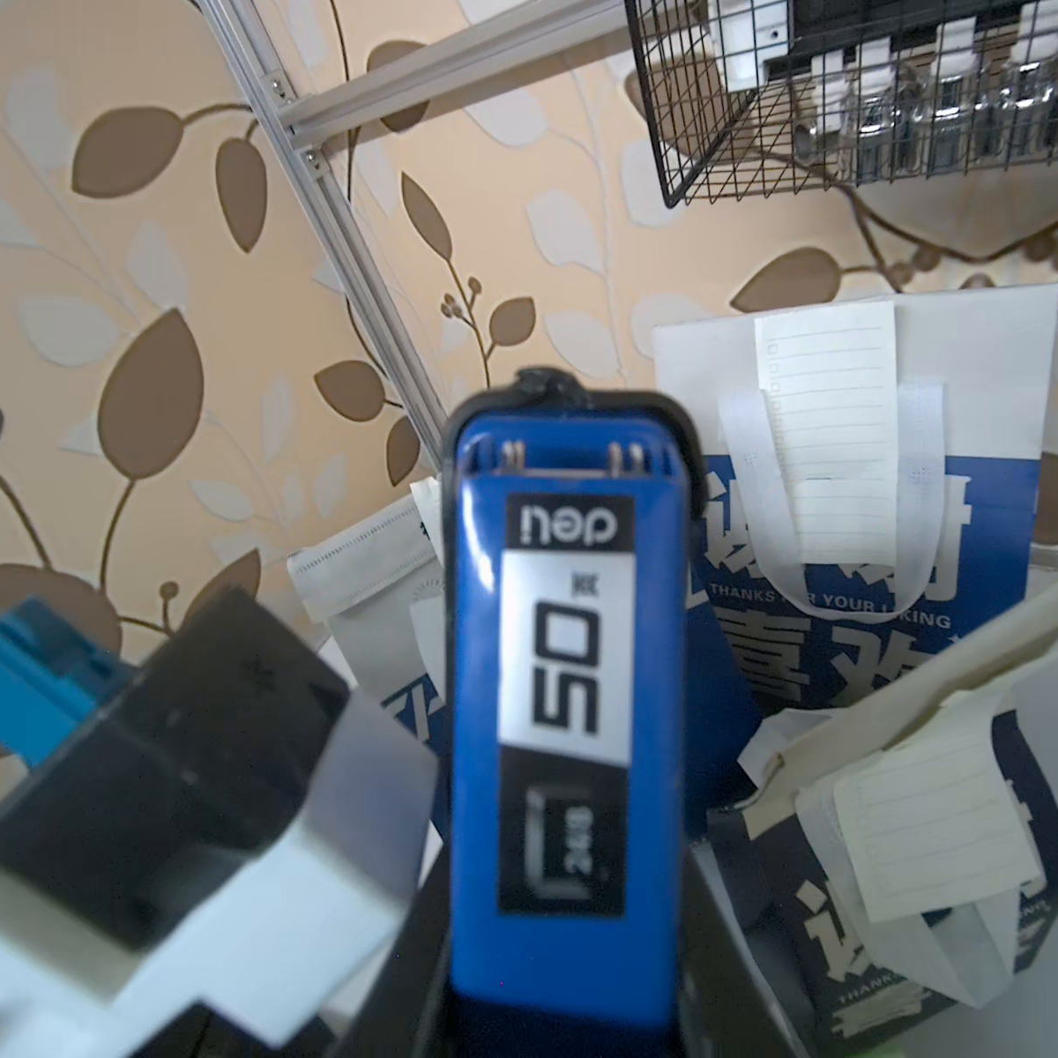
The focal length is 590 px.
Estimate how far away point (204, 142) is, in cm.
57.6
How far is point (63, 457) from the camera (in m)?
0.526
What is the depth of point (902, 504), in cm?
32.6
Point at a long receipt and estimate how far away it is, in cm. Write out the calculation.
Position in the image: (824, 346)
Edge pixels: (824, 305), (832, 563)
Size in pixels = sqrt((832 - 824)^2 + (563 - 305)^2) = 258 px
Physical size ≈ 13.8 cm
Depth = focal length * physical size / size in pixels = 590 * 13.8 / 258 = 31.6 cm
